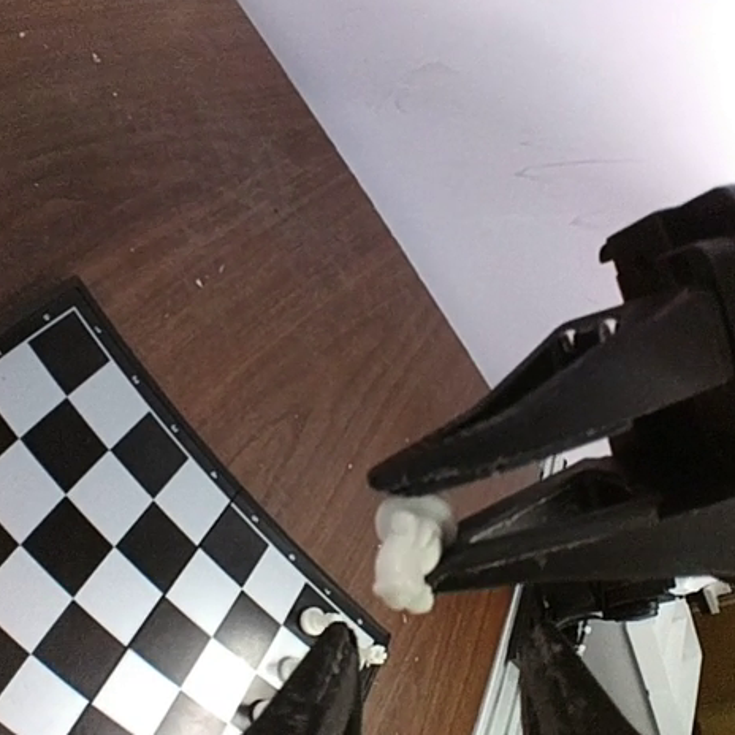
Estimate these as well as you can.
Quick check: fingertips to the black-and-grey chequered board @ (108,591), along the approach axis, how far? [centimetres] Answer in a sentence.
Moving straight along its axis, the tool tip reaches the level of the black-and-grey chequered board after 6.7 cm.
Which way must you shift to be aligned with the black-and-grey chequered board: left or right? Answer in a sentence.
Relative to the end effector, the black-and-grey chequered board falls on the left.
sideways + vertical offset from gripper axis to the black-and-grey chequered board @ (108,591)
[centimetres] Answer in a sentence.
To center the black-and-grey chequered board @ (108,591) on the tool axis, the gripper moves 14.4 cm left and 7.8 cm down.
